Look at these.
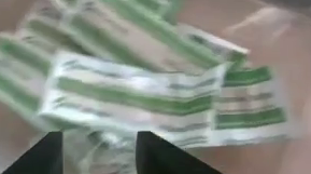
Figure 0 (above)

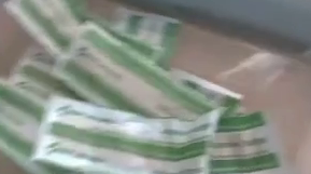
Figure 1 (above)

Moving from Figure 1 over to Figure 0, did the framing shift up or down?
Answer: down
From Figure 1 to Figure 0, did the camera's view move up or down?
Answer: down
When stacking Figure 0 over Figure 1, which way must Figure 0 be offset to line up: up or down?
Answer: down
